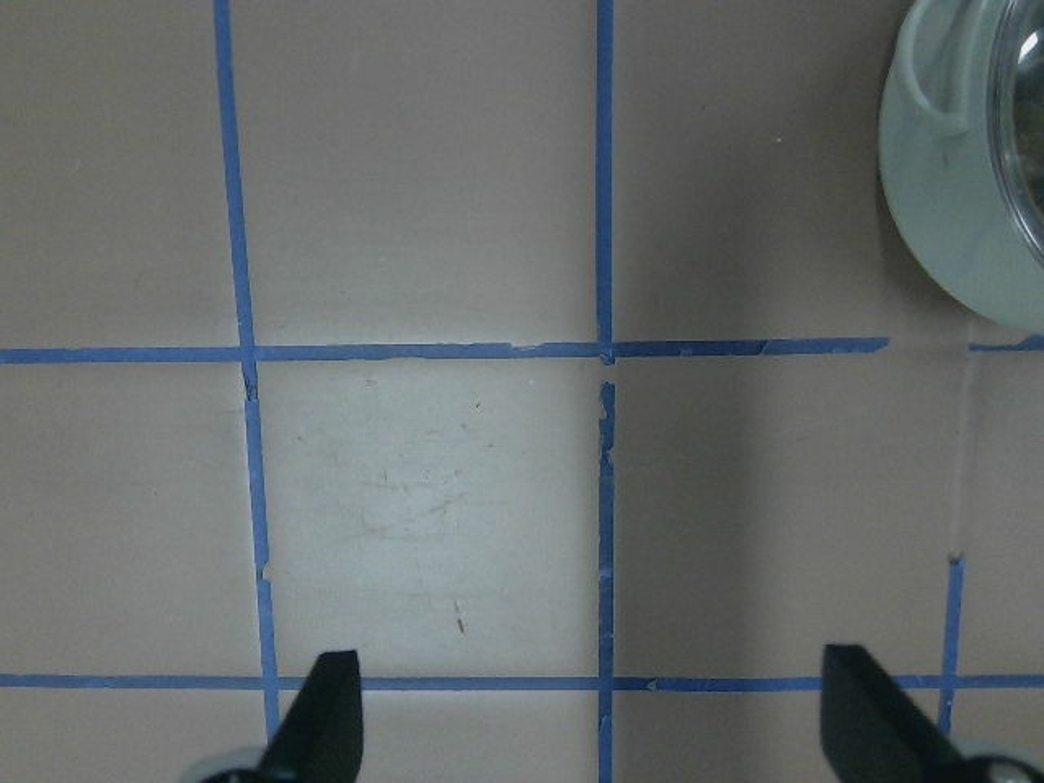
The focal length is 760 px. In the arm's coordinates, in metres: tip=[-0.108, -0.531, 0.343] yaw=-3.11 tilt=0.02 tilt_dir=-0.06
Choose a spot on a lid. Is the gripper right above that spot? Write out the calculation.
Lid: pixel (1017, 118)
Going straight down, the gripper lands at: (558, 422)
Gap right in the image ≈ 0.218 m
Gap up in the image ≈ 0.160 m
Image right, in the arm's axes = (cos(yaw), sin(yaw)) = (cos(-3.11), sin(-3.11)) = (-1.000, -0.032)
Image up, in the arm's axes = (-sin(yaw), cos(yaw)) = (0.032, -1.000)
Move = gap right * image right + gap up * image up = 0.218 * (-1.000, -0.032) + 0.160 * (0.032, -1.000) = (-0.213, -0.167) m
Goal = tip + move = (-0.108, -0.531) + (-0.213, -0.167) = (-0.321, -0.698) m
Length of the move = sqrt((-0.213)^2 + (-0.167)^2) = 0.271 m
Lined up (within 0.02 m)? 0.271 >= 0.02, so no
